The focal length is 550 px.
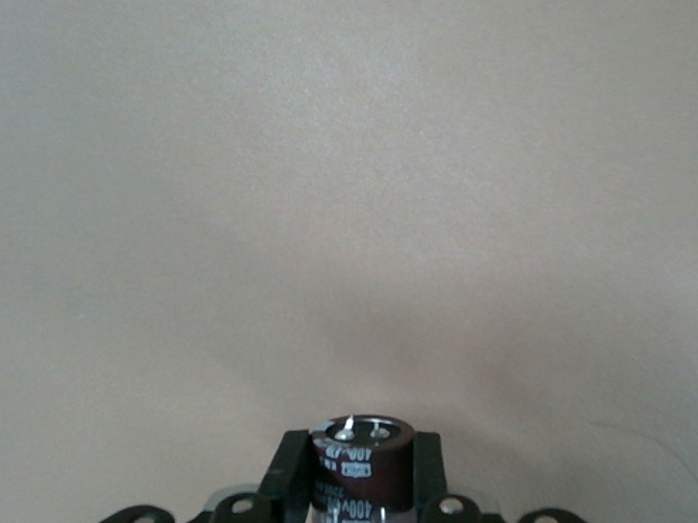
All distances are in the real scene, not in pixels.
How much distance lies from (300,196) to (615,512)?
165 mm

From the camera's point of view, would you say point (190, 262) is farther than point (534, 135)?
Yes

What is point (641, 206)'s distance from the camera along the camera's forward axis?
0.183m

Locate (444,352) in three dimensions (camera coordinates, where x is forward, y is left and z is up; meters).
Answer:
(0.202, -0.036, -0.034)

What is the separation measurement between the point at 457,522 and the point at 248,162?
0.156m

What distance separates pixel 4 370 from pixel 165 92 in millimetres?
141

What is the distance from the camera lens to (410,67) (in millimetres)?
203

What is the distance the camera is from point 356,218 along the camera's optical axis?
0.686 ft

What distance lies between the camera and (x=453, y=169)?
0.200 m

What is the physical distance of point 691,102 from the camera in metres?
0.178

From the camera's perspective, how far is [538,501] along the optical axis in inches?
7.65

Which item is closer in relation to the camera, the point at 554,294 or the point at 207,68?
the point at 554,294

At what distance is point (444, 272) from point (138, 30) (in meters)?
0.157

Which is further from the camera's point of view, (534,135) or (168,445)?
(168,445)

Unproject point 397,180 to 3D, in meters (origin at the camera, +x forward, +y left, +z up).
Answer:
(0.205, -0.018, 0.030)

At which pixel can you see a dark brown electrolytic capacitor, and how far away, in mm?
[359, 503], 141 mm

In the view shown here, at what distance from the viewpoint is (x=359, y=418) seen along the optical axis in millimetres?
163

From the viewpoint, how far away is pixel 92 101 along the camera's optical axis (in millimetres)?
237
